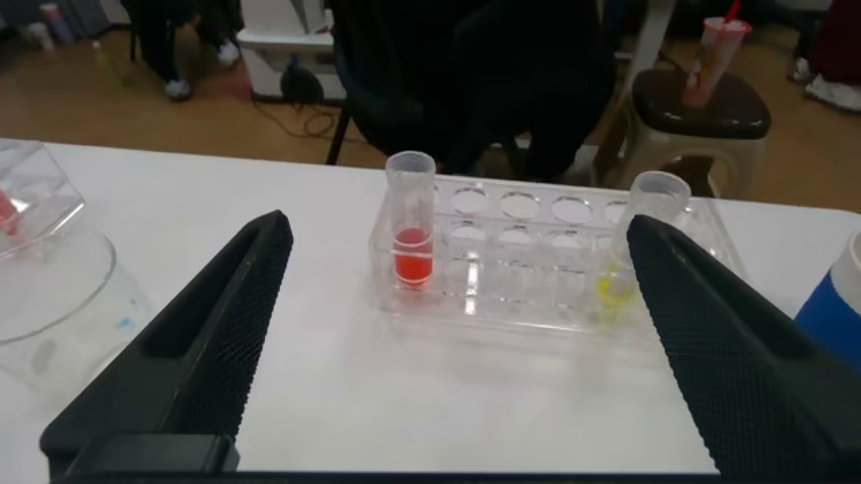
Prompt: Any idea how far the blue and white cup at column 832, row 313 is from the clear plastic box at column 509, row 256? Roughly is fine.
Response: In the real scene, the blue and white cup at column 832, row 313 and the clear plastic box at column 509, row 256 are separated by 8 in, point to point.

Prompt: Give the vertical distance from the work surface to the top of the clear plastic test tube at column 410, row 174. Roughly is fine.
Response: The top of the clear plastic test tube at column 410, row 174 is 5 in above the work surface.

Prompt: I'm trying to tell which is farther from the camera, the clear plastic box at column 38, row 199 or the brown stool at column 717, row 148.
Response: Of the clear plastic box at column 38, row 199 and the brown stool at column 717, row 148, the one sitting further away is the brown stool.

